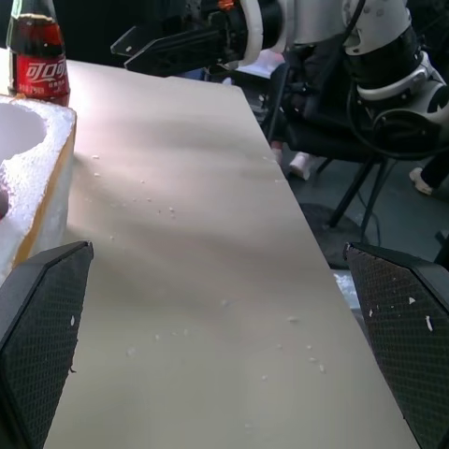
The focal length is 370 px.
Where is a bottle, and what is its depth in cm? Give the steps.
Pixel: (34, 36)
Endpoints: (10, 54), (64, 51)
Apparent size = √((64 − 10)² + (54 − 51)²) = 54 px
True size ≈ 4.6 cm
Distance = focal length × true size / apparent size = 370 × 4.6 / 54 = 31.5 cm
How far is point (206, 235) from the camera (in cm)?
32.6
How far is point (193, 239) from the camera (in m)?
0.318
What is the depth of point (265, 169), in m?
0.443
